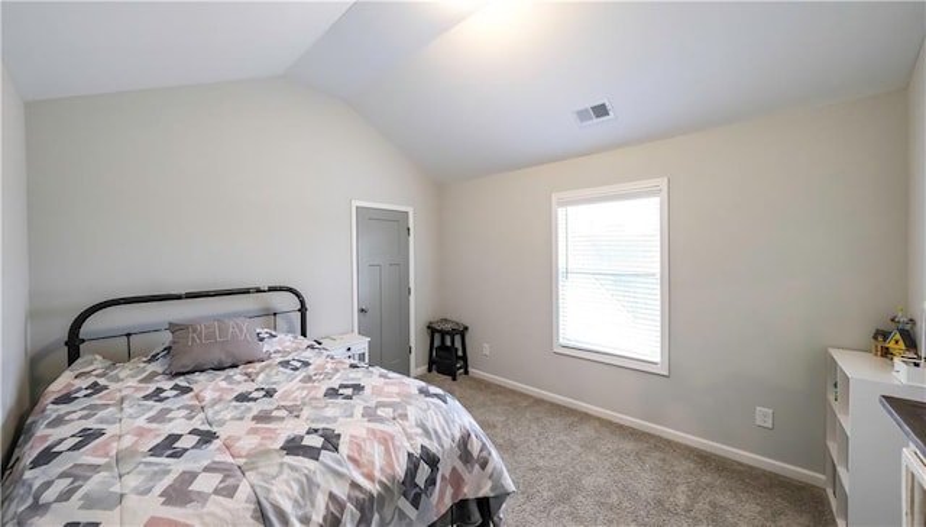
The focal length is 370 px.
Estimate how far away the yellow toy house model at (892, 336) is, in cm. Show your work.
Edge pixels: (898, 308), (898, 357)
True size ≈ 24.9 cm
Apparent size = 357 - 308 = 49 px
Depth = focal length * true size / apparent size = 370 * 24.9 / 49 = 188.0 cm
